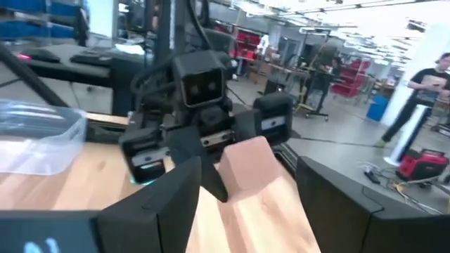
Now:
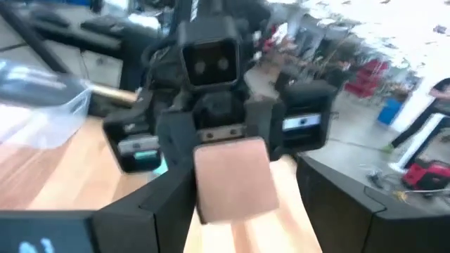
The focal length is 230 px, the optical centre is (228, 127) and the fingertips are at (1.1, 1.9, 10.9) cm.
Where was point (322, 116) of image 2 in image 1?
[286, 117]
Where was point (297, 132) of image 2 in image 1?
[269, 132]
